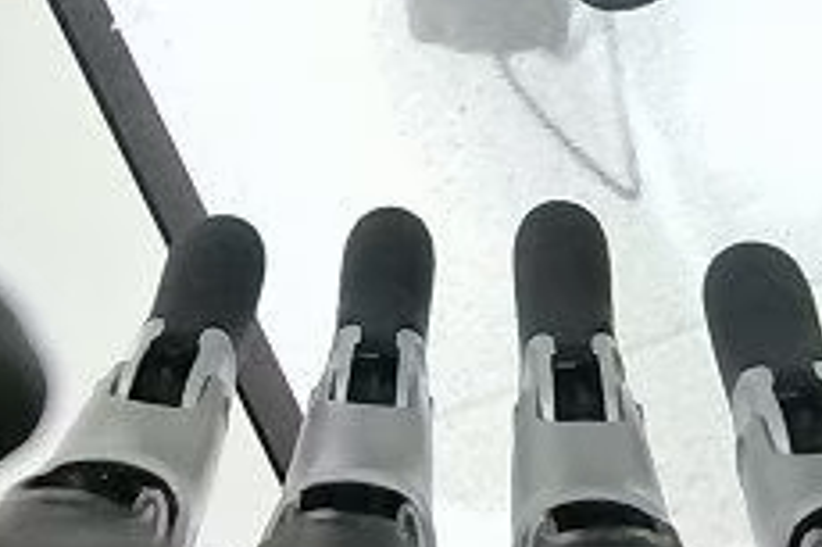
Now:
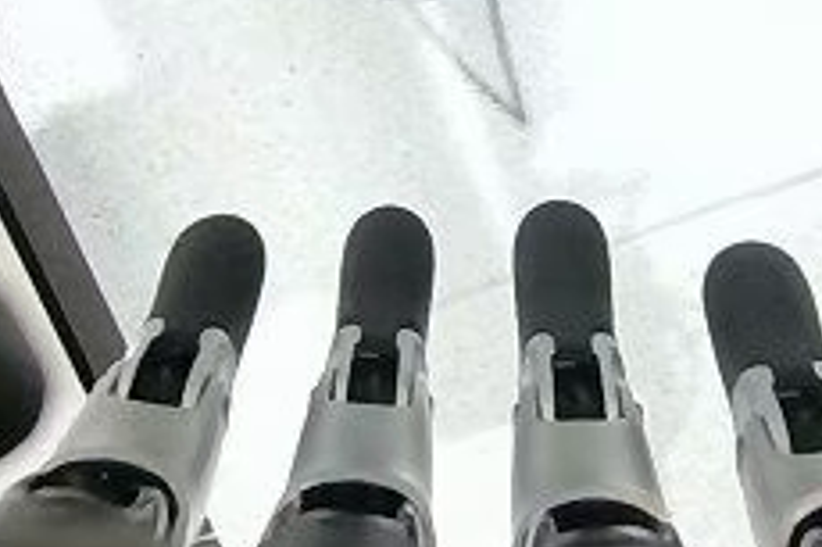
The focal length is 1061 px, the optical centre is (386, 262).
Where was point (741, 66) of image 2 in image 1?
out of view
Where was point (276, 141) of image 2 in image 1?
[447, 183]
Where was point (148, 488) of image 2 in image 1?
on the gripper
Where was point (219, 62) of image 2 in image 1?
[388, 105]
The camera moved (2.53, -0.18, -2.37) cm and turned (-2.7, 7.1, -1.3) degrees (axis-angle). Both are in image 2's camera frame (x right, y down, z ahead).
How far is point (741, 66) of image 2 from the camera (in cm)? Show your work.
In image 1: out of view, so can't triangulate
Estimated depth ≈ 55.8 cm
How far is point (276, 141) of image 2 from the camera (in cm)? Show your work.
In image 1: (447, 183)
Lens distortion: small
Corrected for the turn = (447, 183) rotated by (2.7, -7.1, 1.3) degrees = (318, 132)
Disparity in x = 318 - 276 = 42 px
Pixels from centre = 318 - 386 = -68 px
Depth = (focal length × move right - pixels from centre × move ahead) / disparity = (1061 × 2.53 - (-68) × (-2.37)) / 42 = (2684.33 - 161.16) / 42 = 2523.17 / 42 = 60.1 cm
